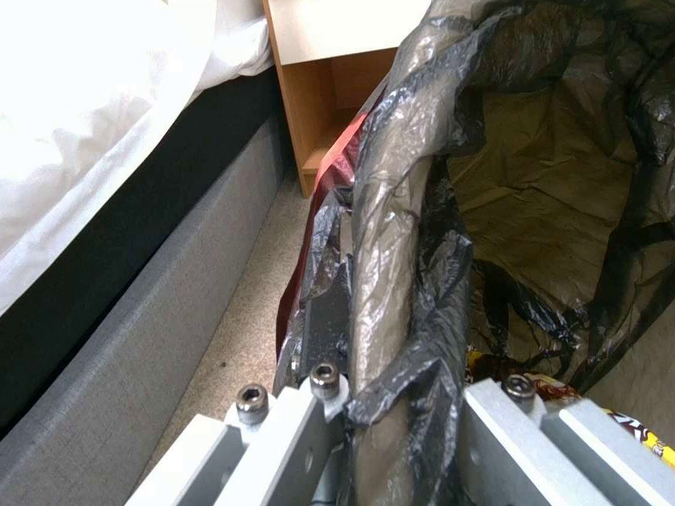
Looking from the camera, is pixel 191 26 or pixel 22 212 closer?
pixel 22 212

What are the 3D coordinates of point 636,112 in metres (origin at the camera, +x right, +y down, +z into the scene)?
(0.139, -0.049, 0.182)

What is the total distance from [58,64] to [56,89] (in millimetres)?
20

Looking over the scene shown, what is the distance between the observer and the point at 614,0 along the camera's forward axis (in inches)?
5.74

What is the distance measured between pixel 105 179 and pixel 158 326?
188mm

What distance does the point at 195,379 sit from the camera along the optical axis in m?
0.61

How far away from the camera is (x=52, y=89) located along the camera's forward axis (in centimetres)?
36.5

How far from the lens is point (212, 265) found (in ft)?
2.13

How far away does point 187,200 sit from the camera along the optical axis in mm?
593

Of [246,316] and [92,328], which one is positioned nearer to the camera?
[92,328]

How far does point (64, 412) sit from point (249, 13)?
578 millimetres

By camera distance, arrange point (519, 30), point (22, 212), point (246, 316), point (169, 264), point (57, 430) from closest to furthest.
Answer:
point (519, 30) < point (22, 212) < point (57, 430) < point (169, 264) < point (246, 316)

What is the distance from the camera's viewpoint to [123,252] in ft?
1.63

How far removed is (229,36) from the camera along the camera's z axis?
63.9 centimetres

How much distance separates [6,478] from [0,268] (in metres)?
0.19

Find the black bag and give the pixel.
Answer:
(427, 301)

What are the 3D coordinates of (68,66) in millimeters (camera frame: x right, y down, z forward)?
(-267, -139, 378)

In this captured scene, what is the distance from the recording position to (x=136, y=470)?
1.716 ft
